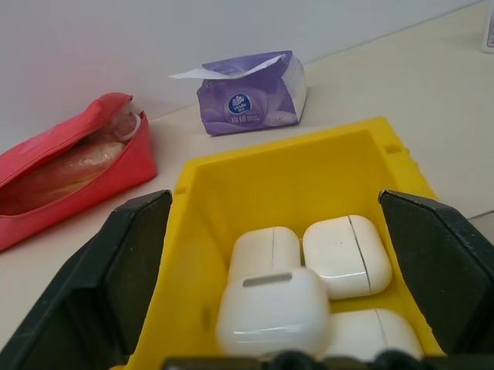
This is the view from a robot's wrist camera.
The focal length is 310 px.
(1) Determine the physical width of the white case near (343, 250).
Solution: 4.1 cm
